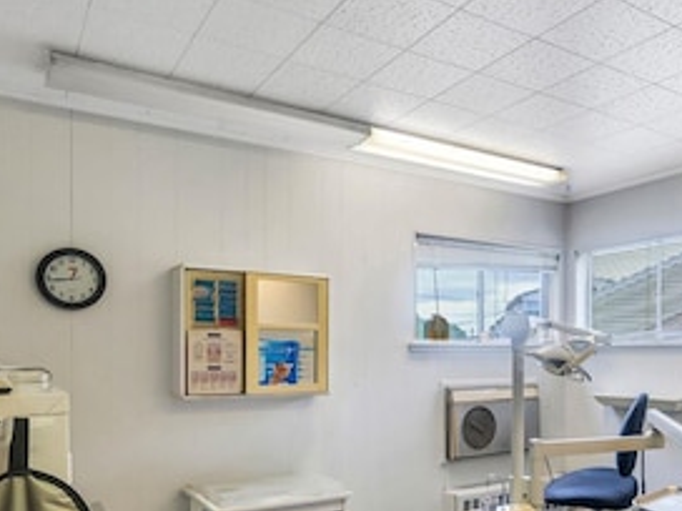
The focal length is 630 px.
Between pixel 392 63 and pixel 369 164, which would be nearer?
pixel 392 63

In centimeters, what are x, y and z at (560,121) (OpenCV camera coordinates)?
(112, -66, 316)

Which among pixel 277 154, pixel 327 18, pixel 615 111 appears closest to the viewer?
pixel 327 18

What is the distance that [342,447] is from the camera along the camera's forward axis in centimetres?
356

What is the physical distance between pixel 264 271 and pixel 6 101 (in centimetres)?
133

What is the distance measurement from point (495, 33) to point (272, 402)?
213cm

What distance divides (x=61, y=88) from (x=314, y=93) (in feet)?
3.43

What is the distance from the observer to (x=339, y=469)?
11.6 feet

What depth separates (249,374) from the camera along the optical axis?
3229 mm

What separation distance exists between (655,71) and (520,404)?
161 centimetres

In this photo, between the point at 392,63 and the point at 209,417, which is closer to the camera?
the point at 392,63

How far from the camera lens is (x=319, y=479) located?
10.8ft

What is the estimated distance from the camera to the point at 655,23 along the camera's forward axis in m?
2.19

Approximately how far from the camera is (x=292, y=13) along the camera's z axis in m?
2.36

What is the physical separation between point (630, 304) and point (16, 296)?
11.6 feet

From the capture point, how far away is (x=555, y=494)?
3121mm

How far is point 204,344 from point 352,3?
175 cm

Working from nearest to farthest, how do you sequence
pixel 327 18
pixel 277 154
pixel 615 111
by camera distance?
1. pixel 327 18
2. pixel 615 111
3. pixel 277 154

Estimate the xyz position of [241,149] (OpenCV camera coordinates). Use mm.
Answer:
(-482, -528, 3542)

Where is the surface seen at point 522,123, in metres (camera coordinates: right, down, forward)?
(0.95, -0.65, 3.24)

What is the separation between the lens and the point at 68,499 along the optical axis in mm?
1139

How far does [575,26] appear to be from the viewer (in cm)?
225
